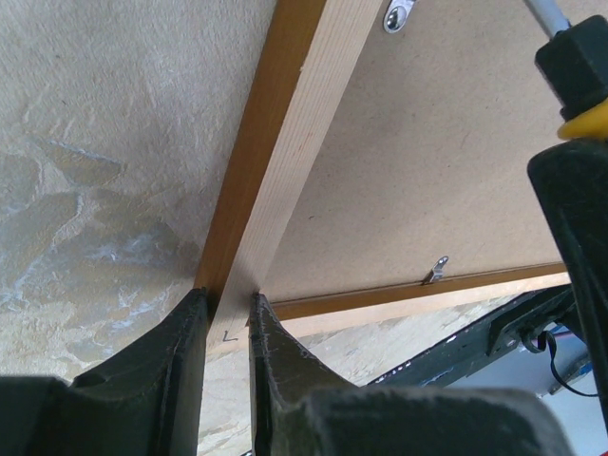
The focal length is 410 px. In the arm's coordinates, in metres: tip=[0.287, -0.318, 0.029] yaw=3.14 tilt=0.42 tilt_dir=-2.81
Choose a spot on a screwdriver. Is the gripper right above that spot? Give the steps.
Screwdriver: at (592, 66)
Where the gripper would land: (228, 298)
Error right in the image ≈ 0.058 m
Error up in the image ≈ 0.089 m
Image right, in the arm's axes = (cos(yaw), sin(yaw)) = (cos(3.14), sin(3.14)) = (-1.000, 0.002)
Image up, in the arm's axes = (-sin(yaw), cos(yaw)) = (-0.002, -1.000)
Move = error right × image right + error up × image up = 0.058 × (-1.000, 0.002) + 0.089 × (-0.002, -1.000) = (-0.058, -0.089) m
New position = tip + move = (0.287, -0.318) + (-0.058, -0.089) = (0.229, -0.407) m
Length of the move = √((-0.058)² + (-0.089)²) = 0.106 m
Lined up (within 0.02 m)? 0.106 ≥ 0.02, so no
